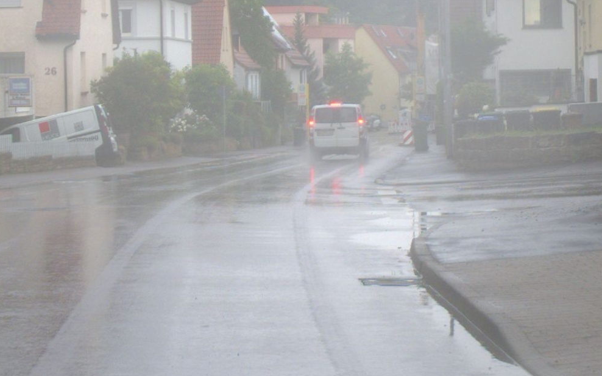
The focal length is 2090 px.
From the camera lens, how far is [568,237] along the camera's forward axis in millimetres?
18093

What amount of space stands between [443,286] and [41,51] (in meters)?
55.1

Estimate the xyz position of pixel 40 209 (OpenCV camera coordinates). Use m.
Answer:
(-8.79, 0.73, 70.22)

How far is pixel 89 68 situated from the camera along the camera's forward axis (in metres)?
70.0

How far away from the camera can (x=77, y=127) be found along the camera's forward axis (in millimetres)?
62583

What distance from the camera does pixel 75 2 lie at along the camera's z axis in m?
70.0

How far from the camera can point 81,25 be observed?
229 ft

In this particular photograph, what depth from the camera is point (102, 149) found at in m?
58.2

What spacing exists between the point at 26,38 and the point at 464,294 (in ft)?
185

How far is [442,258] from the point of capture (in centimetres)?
1761

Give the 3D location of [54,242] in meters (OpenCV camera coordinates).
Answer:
(-8.32, 1.82, 70.33)

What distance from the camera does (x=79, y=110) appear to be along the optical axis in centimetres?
6264

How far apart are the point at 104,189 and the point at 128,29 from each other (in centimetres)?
1626

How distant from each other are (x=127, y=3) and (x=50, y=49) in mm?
8437

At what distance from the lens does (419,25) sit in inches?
717

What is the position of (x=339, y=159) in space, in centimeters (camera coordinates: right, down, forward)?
(125, -90, 6765)
